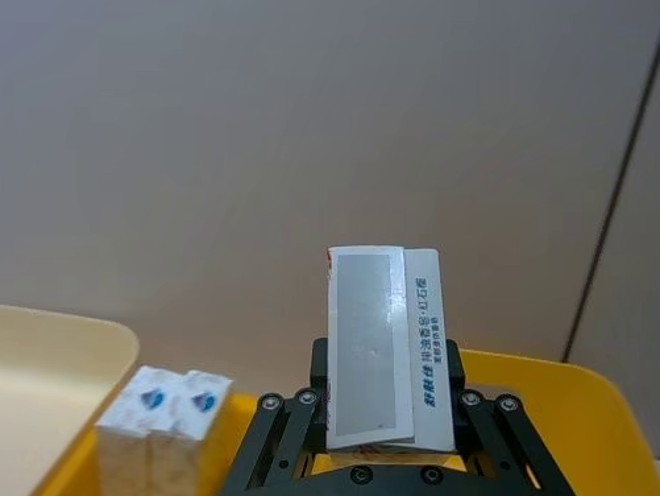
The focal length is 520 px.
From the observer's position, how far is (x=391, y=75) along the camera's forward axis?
34.6 cm

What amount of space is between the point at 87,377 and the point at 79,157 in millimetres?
216

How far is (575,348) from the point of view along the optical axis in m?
0.418

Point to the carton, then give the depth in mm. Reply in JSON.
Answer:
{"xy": [372, 335], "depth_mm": 147}

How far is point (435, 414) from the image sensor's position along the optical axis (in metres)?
0.139

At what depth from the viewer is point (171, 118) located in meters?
0.386

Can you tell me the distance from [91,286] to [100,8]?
0.234 m

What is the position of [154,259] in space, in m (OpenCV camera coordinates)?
(-0.148, 0.010, 0.447)

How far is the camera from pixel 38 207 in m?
0.442

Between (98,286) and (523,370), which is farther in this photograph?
(98,286)

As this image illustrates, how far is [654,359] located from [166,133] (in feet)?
1.398

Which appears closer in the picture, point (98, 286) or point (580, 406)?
point (580, 406)

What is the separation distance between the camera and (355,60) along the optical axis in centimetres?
34.6

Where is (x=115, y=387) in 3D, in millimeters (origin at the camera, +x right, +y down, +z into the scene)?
(-165, 107, 404)

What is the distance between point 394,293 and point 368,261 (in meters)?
0.013

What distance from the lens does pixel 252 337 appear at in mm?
468

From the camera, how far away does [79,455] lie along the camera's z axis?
35.6cm

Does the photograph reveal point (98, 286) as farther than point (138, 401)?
Yes
